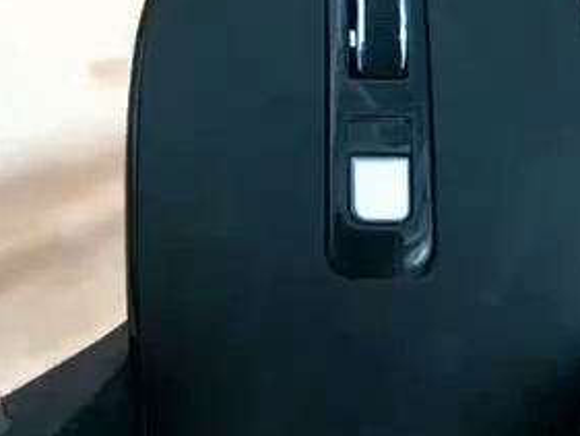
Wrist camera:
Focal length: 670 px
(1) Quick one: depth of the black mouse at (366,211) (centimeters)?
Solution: 8.4
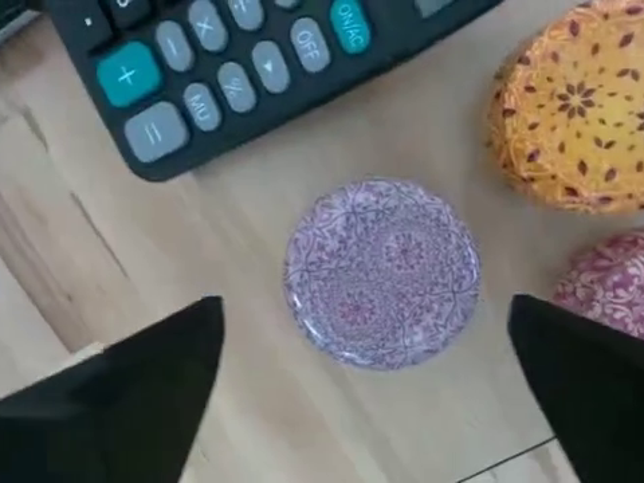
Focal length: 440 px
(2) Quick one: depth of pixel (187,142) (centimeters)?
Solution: 15.2
